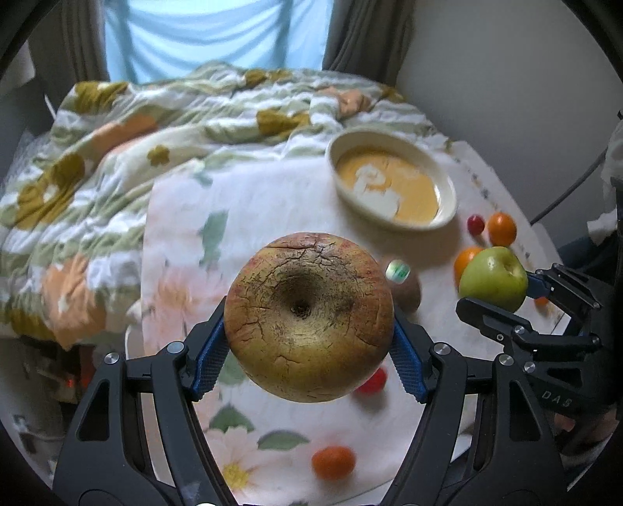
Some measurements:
farther from lens, the point at (280, 369) or the point at (194, 218): the point at (194, 218)
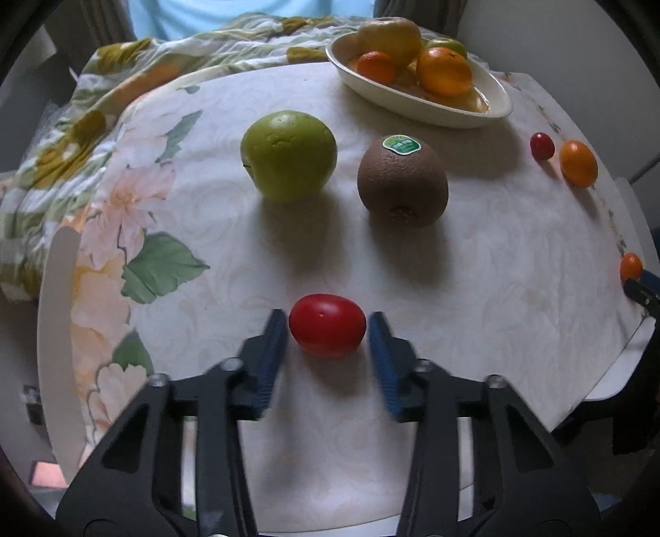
farther from lens, the point at (156, 122) or the point at (262, 315): the point at (156, 122)
